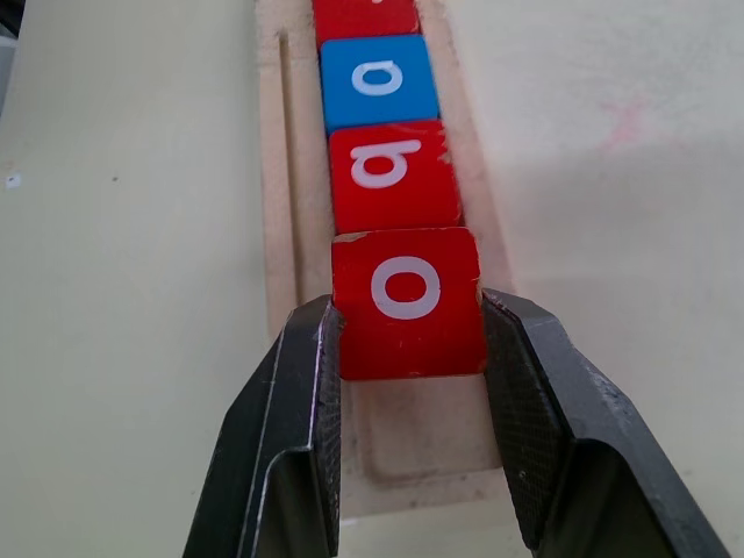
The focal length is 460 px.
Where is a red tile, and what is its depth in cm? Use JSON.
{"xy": [407, 290], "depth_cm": 9.8}
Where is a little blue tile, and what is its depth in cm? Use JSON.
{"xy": [378, 80], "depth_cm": 13.5}
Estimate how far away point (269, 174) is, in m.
0.130
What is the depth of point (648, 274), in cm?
11.7
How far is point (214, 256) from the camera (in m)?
0.124
